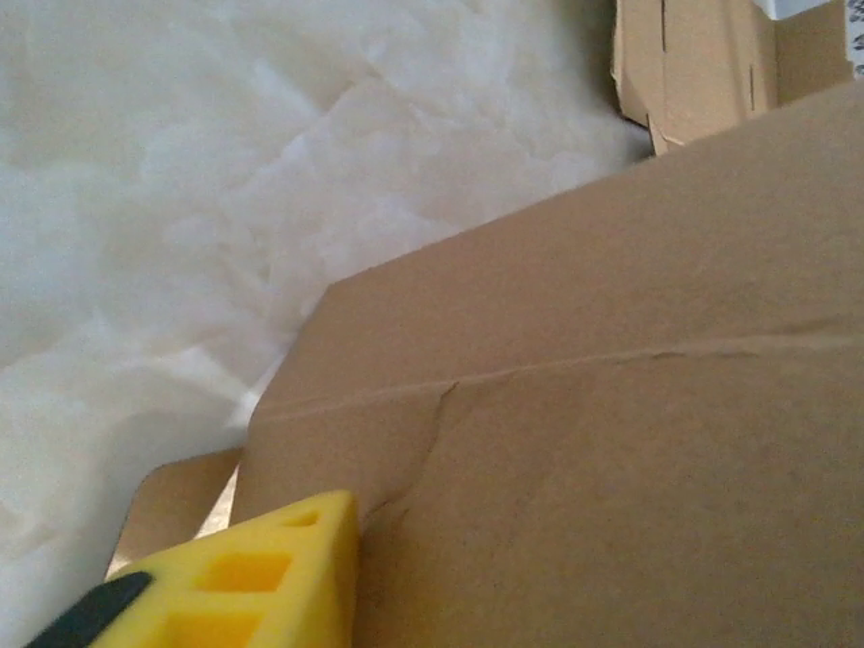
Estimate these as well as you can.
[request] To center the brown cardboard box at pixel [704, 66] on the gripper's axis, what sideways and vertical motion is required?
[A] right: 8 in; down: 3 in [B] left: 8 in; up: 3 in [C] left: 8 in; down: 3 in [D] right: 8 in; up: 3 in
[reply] [D]
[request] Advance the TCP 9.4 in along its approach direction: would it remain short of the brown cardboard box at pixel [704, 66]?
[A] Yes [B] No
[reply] [A]
